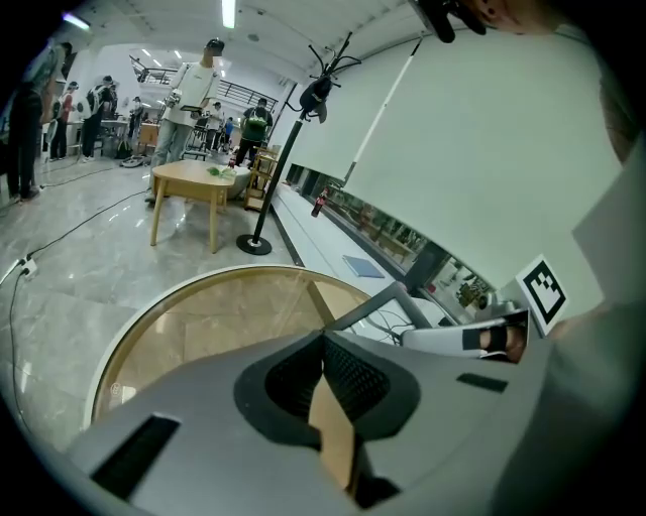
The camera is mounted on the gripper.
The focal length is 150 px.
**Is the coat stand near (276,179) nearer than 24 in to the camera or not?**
No.

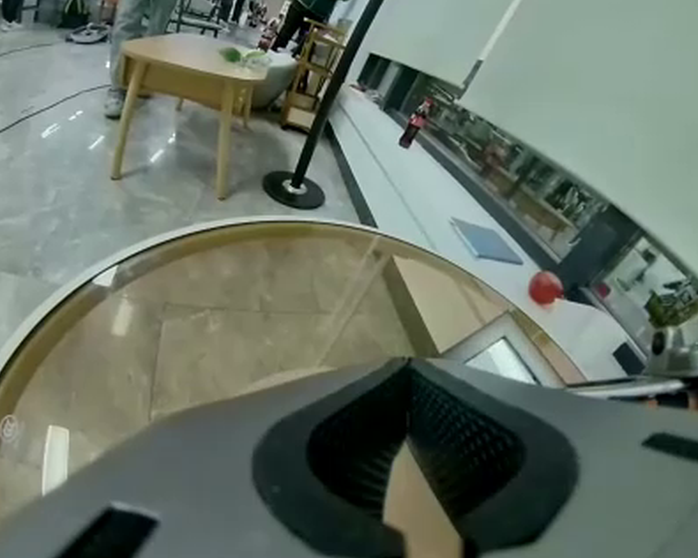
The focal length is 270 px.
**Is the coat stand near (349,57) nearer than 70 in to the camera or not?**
Yes.

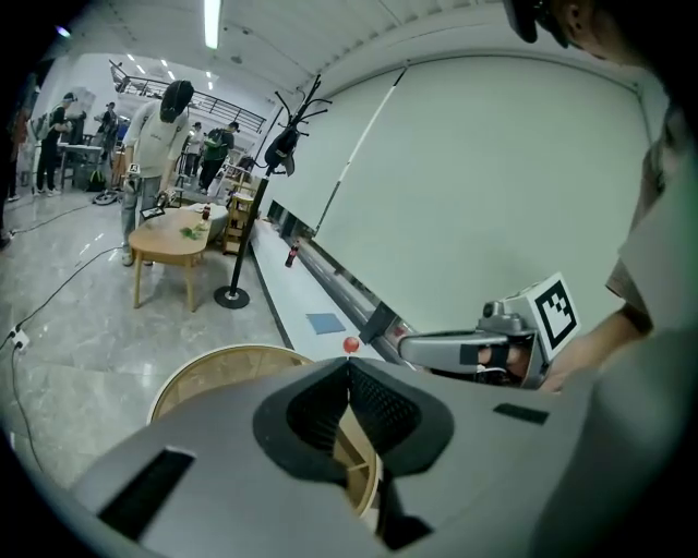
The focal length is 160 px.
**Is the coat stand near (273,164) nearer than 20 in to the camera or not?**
No.

